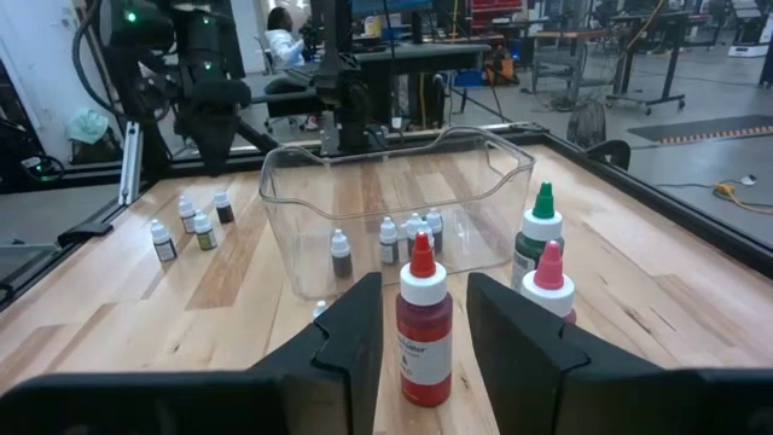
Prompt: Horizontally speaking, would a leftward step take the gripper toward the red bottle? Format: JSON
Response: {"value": false}

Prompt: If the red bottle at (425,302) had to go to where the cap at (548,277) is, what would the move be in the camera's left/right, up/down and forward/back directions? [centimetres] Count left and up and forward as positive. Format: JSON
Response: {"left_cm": -6.7, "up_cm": 1.5, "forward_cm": -0.5}

